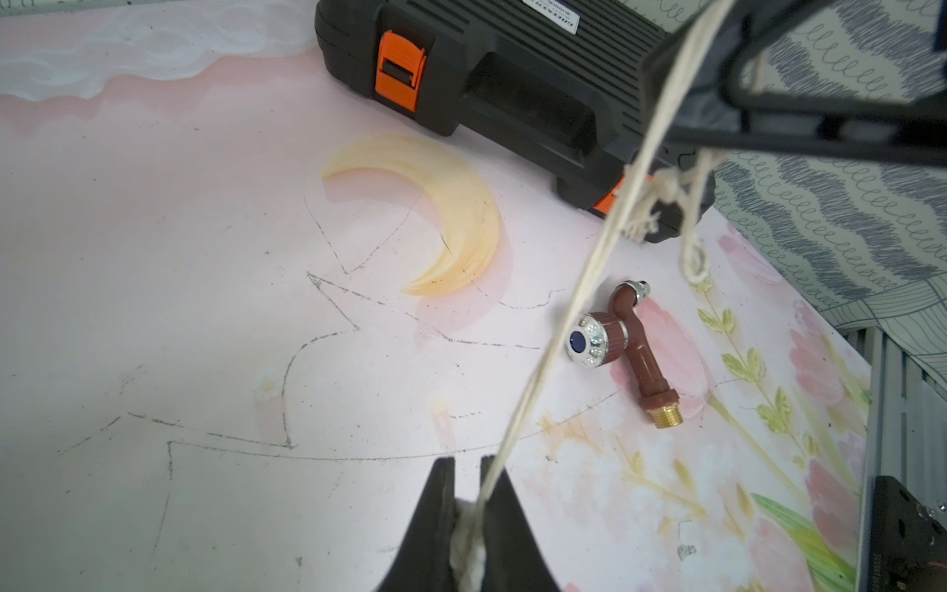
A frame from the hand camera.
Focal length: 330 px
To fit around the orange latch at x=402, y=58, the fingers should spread 4 cm.
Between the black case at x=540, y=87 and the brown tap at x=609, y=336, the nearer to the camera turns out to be the brown tap.
